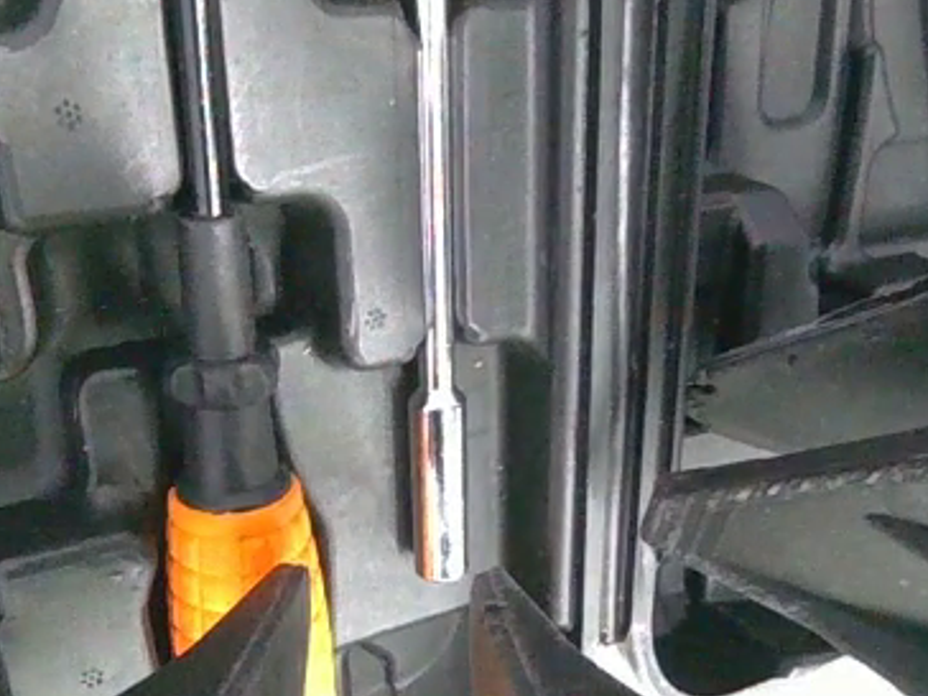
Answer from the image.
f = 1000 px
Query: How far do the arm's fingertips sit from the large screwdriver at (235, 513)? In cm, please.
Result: roughly 2.5 centimeters
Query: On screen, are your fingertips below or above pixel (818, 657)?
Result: above
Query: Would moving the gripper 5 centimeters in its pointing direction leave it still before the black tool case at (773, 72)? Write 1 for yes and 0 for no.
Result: 1
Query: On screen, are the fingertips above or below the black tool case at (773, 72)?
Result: below
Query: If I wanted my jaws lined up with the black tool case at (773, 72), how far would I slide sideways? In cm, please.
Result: 7.1 centimeters right
